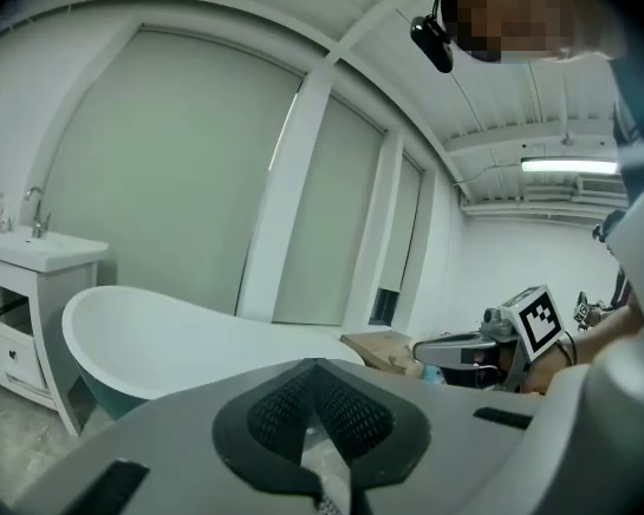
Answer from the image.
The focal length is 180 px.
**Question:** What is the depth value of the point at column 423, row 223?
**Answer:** about 2163 millimeters

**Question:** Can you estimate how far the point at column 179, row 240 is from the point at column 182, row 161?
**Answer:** about 500 millimeters

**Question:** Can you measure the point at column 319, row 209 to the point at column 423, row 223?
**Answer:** about 1526 millimeters

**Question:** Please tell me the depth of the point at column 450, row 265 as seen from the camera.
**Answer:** about 2567 millimeters

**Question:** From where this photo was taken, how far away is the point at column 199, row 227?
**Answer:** about 959 millimeters

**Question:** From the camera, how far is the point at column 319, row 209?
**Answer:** about 1438 millimeters

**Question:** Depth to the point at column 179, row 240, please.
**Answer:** about 898 millimeters

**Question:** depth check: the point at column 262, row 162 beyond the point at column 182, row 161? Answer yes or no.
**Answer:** yes

